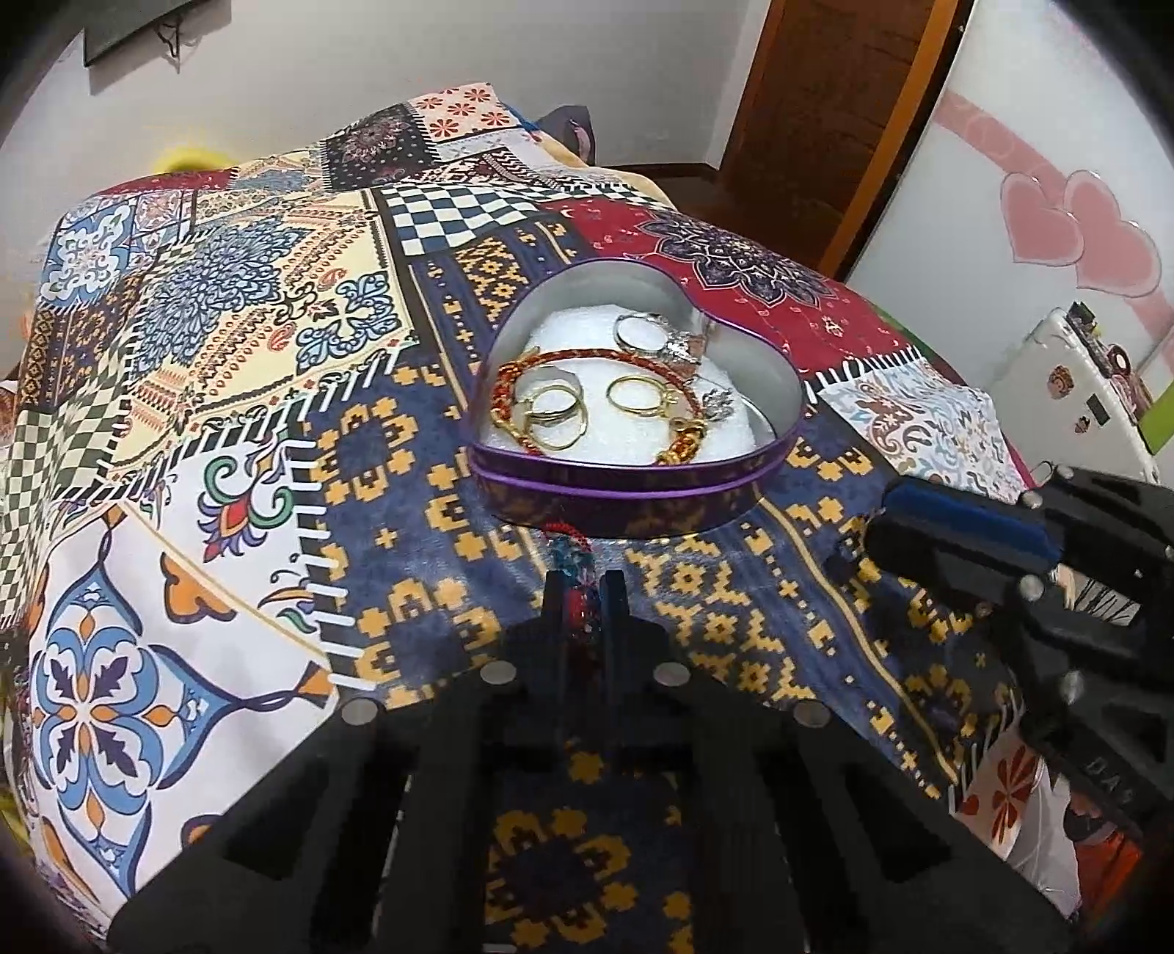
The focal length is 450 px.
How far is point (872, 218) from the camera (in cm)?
79.5
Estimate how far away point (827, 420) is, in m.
0.154
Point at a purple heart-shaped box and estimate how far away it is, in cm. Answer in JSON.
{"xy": [532, 492], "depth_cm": 11.6}
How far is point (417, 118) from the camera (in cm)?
44.0
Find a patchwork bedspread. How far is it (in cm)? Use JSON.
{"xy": [246, 531], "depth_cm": 12.1}
